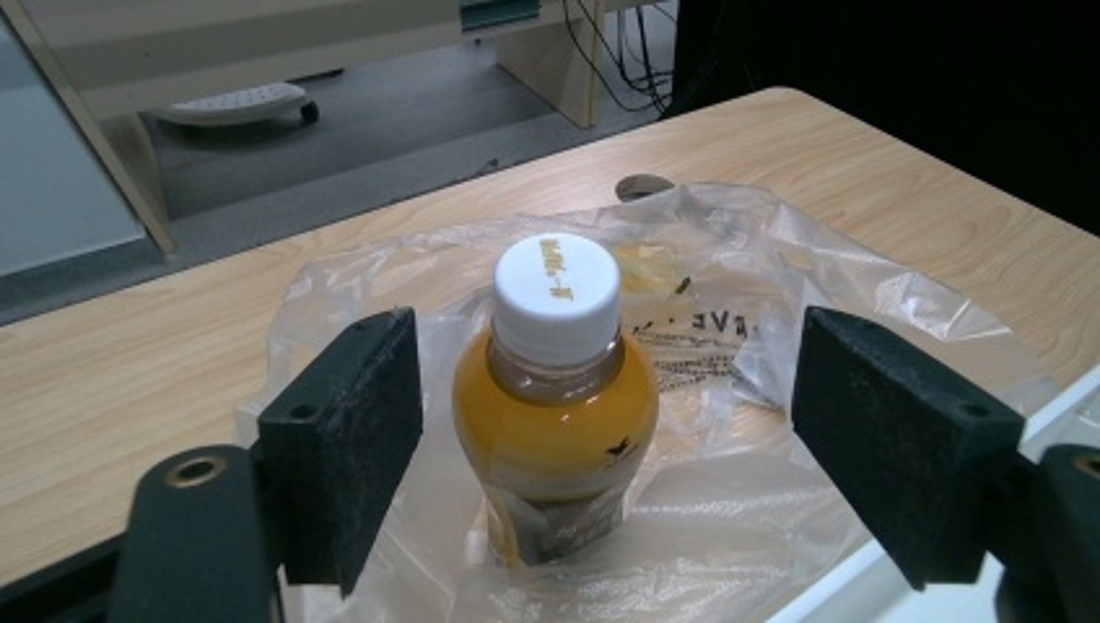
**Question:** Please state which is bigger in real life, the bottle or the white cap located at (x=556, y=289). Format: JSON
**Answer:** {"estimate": "bottle"}

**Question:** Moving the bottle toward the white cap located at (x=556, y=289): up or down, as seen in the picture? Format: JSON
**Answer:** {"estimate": "up"}

